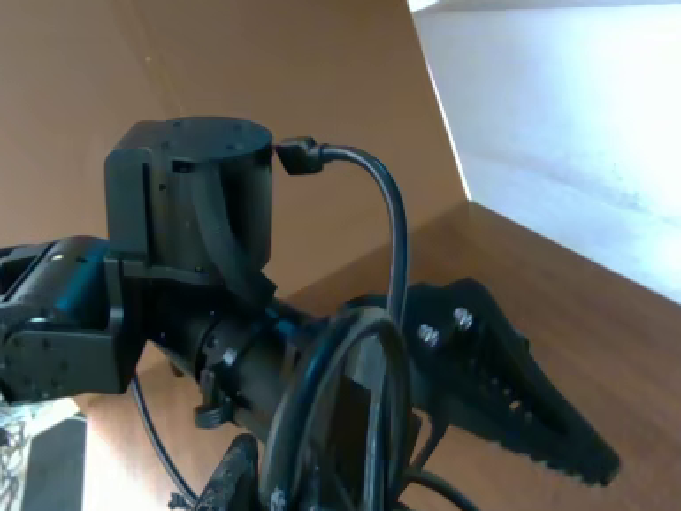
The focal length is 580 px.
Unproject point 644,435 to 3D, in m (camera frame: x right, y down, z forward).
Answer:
(0.301, 0.181, 0.604)

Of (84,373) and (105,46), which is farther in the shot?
(105,46)

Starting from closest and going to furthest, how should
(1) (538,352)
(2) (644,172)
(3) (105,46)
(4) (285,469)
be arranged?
(4) (285,469), (2) (644,172), (1) (538,352), (3) (105,46)

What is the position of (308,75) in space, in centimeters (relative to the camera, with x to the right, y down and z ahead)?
(-5.4, -29.2, 93.4)

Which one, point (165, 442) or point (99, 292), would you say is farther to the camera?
point (165, 442)

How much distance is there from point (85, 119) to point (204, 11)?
0.787ft

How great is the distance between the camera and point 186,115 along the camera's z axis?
88.2 cm

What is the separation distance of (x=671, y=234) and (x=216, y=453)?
625mm

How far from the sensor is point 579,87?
0.709m

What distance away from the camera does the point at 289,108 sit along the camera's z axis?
94.0 cm

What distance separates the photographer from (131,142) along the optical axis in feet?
0.747

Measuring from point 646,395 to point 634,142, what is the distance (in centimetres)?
27.6

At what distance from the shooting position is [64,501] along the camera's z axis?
1995 mm

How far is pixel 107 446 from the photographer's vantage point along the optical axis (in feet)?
2.838

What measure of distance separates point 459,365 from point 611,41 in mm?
565

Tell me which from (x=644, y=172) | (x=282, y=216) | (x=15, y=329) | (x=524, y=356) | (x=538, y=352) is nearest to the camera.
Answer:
(x=524, y=356)

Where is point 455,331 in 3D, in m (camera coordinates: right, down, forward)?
(0.038, 0.026, 0.198)

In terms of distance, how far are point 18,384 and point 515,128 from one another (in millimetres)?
778

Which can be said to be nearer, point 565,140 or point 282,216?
point 565,140

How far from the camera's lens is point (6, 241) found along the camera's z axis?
0.841 meters

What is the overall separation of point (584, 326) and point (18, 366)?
26.83 inches

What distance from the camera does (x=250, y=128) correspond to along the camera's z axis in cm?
24.6

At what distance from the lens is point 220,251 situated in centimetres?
23.0
